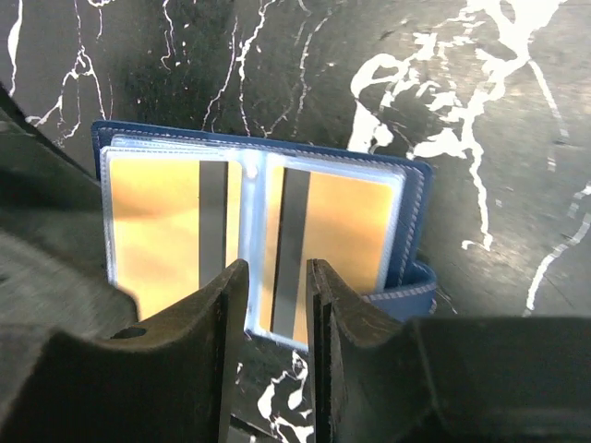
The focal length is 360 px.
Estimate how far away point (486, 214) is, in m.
0.15
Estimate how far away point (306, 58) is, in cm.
15.1
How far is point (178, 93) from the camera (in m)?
0.17
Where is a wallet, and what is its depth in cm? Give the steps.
Location: (198, 200)
Opposite edges: (104, 222), (414, 259)
Size in pixels = √((414 − 104)² + (259 − 222)²) = 312 px
Real size ≈ 13.4 cm
Depth = focal length × real size ÷ size in pixels = 360 × 13.4 ÷ 312 = 15.5 cm
